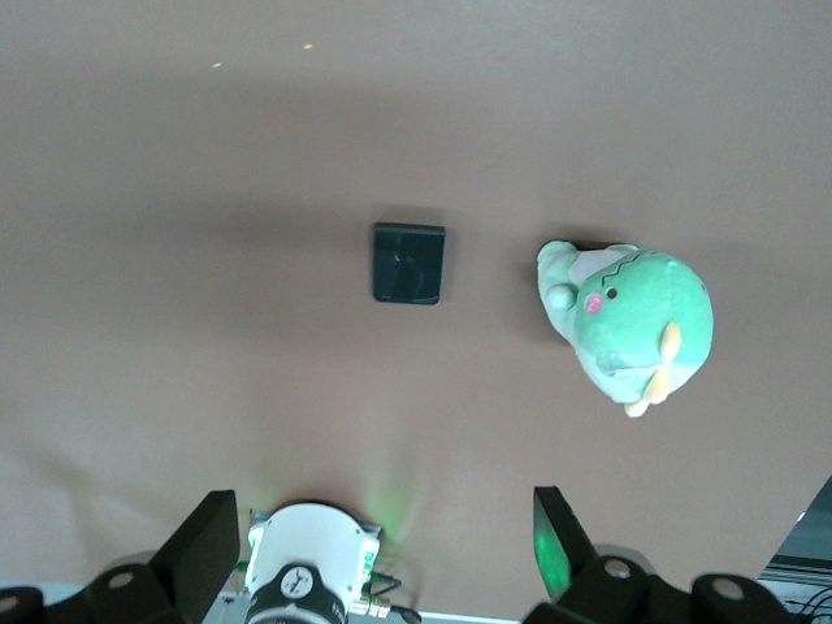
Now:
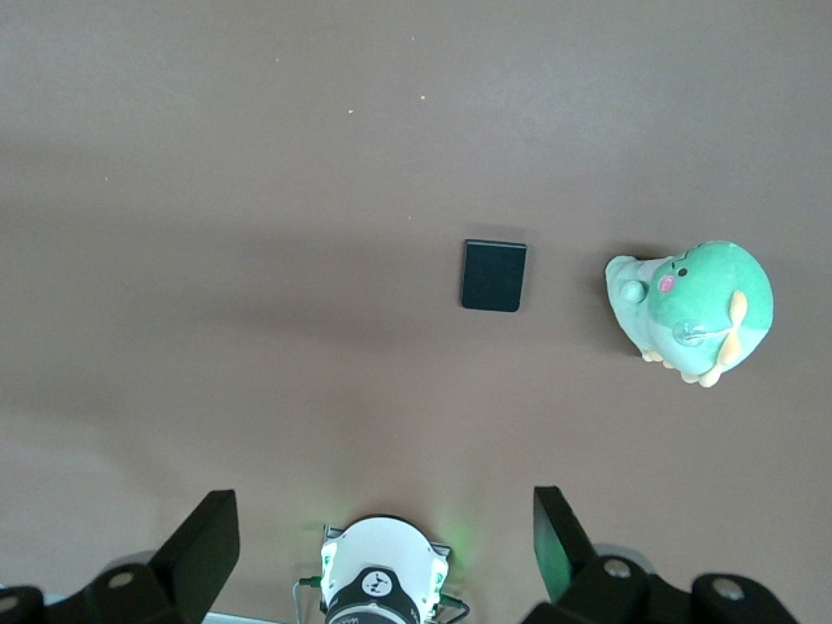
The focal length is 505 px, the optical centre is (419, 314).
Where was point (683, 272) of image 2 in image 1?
[612, 293]
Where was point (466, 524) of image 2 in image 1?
[395, 505]
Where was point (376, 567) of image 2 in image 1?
[297, 562]
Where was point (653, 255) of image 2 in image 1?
[592, 242]
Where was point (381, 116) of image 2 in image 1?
[257, 70]
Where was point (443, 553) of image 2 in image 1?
[375, 530]
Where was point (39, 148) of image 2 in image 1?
out of view
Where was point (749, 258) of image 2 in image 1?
[690, 279]
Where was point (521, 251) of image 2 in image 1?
[439, 238]
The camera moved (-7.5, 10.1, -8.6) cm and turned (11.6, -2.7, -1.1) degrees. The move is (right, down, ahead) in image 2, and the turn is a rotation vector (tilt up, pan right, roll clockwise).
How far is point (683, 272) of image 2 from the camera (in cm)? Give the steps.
Match in image 1: (612, 293)
Lens distortion: small
Corrected for the turn = (612, 293) rotated by (-11.6, 2.7, 1.1) degrees = (642, 401)
Disparity in y = 401 - 272 = 129 px
Pixels from centre = 401 - 314 = 87 px
Depth = (focal length × move down - pixels from centre × move ahead) / disparity = (505 × 10.1 - 87 × (-8.6)) / 129 = (5100.5 - (-748.2)) / 129 = 5848.7 / 129 = 45.3 cm
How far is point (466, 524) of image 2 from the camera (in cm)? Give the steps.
Match in image 1: (395, 505)
Lens distortion: small
Corrected for the turn = (395, 505) rotated by (-11.6, 2.7, 1.1) degrees = (413, 633)
Disparity in y = 633 - 524 = 109 px
Pixels from centre = 633 - 314 = 319 px
Depth = (focal length × move down - pixels from centre × move ahead) / disparity = (505 × 10.1 - 319 × (-8.6)) / 109 = (5100.5 - (-2743.4)) / 109 = 7843.9 / 109 = 72.0 cm
